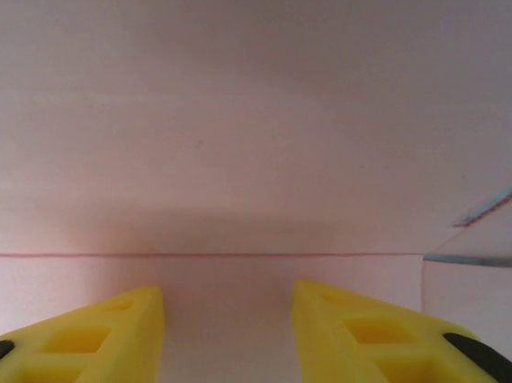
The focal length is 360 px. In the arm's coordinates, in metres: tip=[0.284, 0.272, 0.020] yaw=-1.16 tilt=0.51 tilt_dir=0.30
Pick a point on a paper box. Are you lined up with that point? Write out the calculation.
Paper box: at (203, 128)
Where the gripper would land: (225, 297)
Gap right in the image ≈ -0.005 m
Gap up in the image ≈ 0.039 m
Image right, in the arm's axes = (cos(yaw), sin(yaw)) = (cos(-1.16), sin(-1.16)) = (0.399, -0.917)
Image up, in the arm's axes = (-sin(yaw), cos(yaw)) = (0.917, 0.399)
Move = gap right * image right + gap up * image up = -0.005 * (0.399, -0.917) + 0.039 * (0.917, 0.399) = (0.034, 0.020) m
New position = tip + move = (0.284, 0.272) + (0.034, 0.020) = (0.318, 0.292) m
Length of the move = sqrt(0.034^2 + 0.020^2) = 0.039 m
Lined up (within 0.02 m)? 0.039 >= 0.02, so no
